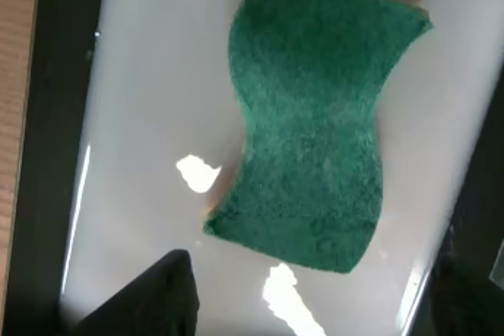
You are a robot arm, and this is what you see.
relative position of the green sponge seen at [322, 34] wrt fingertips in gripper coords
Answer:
Right: 3 mm / up: 21 mm / forward: 96 mm
